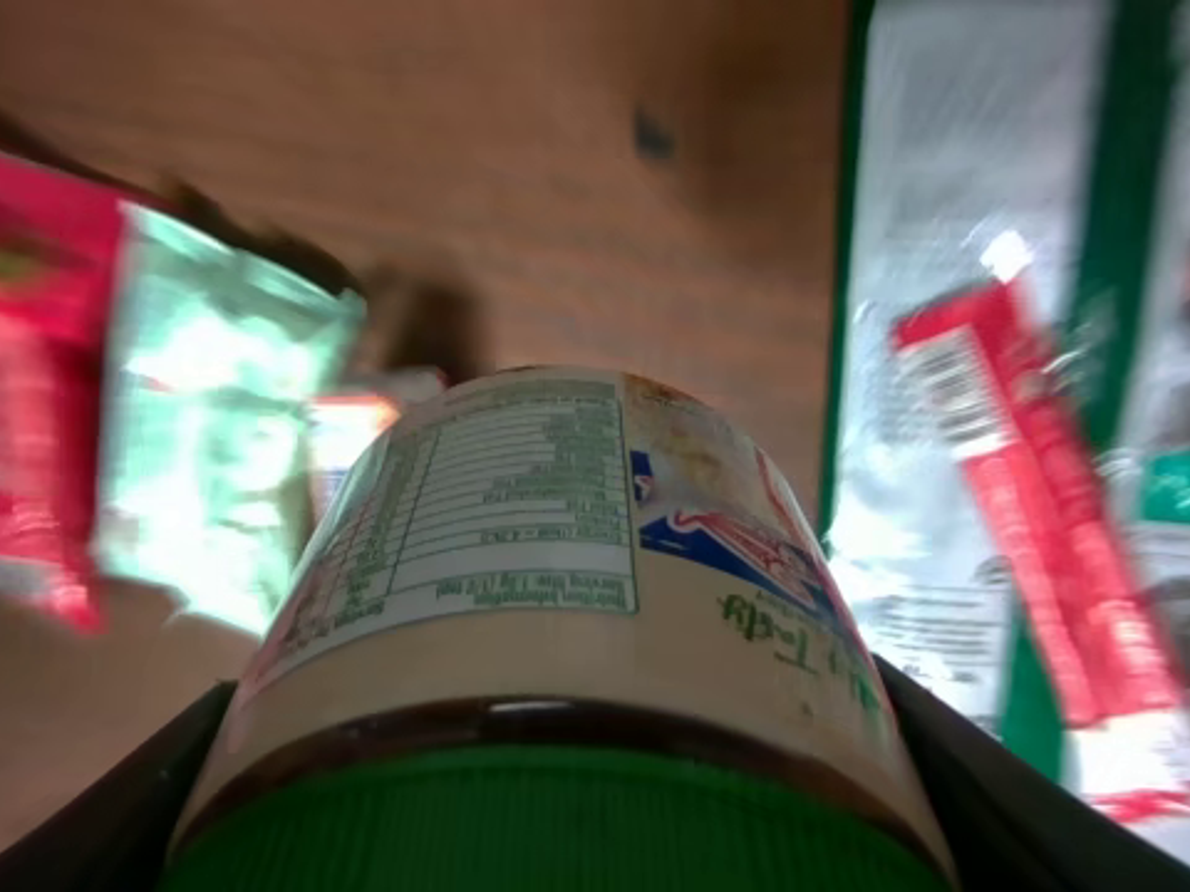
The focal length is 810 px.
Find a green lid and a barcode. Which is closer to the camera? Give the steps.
Green lid: pixel (504, 818), depth ≈ 5.3 cm
Barcode: pixel (945, 370), depth ≈ 21.4 cm
Comparison: 5.3 < 21.4
Answer: green lid
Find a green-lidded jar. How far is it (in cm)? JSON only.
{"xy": [561, 704], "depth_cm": 5.9}
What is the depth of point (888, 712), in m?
0.074
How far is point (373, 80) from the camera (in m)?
0.240
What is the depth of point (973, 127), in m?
0.202
